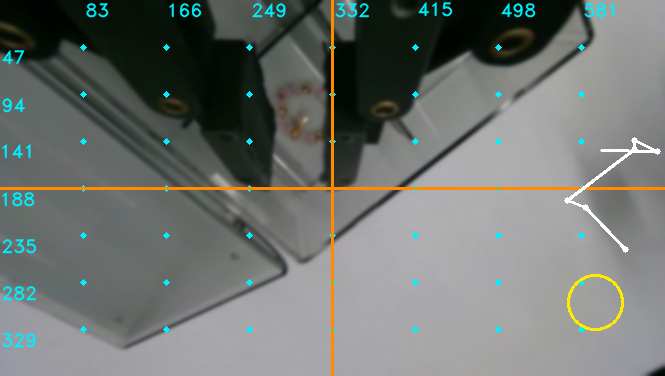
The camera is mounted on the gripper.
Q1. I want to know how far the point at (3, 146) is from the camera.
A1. That's 13.2 centimetres.

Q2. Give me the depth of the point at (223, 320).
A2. The depth is 19.2 centimetres.

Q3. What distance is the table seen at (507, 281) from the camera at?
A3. I'd estimate 22.3 centimetres.

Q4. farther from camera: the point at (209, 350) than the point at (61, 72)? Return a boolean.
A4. true

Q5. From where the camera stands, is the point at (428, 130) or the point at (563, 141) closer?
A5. The point at (428, 130) is nearer.

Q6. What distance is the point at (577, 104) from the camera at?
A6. 17.1 centimetres or so.

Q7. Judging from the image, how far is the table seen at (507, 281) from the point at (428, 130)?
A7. Close to 14.7 centimetres.

